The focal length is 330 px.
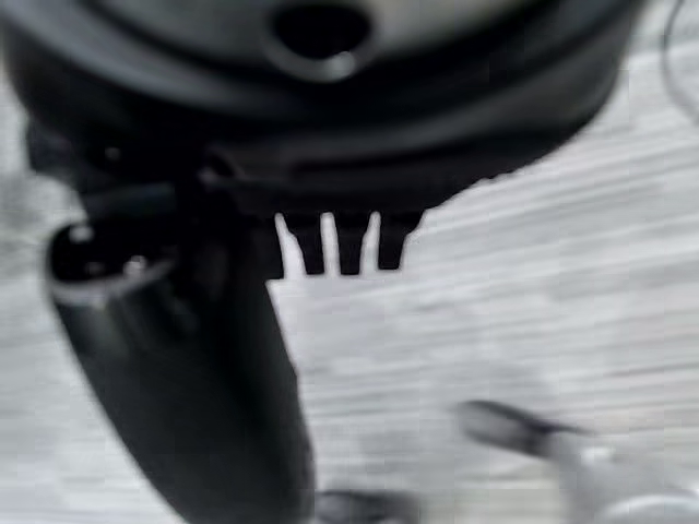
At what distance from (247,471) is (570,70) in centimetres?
10.6

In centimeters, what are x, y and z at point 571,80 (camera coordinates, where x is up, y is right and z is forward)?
(3.2, 3.7, 5.4)

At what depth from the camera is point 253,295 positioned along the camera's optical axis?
80mm

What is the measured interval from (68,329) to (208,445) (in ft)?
0.126

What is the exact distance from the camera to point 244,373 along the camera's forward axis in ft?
0.253

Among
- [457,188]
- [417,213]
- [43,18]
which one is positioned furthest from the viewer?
[417,213]

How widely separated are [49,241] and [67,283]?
0.043 ft

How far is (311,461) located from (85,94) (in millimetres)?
112

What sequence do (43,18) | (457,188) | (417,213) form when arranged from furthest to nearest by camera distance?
(417,213), (457,188), (43,18)

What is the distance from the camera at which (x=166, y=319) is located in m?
0.064

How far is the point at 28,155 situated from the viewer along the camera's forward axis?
2.43 inches

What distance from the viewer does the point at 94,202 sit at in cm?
6.2

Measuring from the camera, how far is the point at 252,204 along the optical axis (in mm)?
70

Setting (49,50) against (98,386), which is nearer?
(49,50)

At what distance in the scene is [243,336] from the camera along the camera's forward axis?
0.077m

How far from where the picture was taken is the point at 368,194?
64 mm

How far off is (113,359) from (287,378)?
43 millimetres

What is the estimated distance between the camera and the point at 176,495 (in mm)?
87

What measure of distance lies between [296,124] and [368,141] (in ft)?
0.039

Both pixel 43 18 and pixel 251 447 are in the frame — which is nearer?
pixel 43 18

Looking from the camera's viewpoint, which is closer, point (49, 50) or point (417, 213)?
point (49, 50)

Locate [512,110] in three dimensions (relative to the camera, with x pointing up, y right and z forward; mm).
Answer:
(26, 27, 54)

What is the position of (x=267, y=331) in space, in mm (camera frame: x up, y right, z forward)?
(-15, -21, 85)
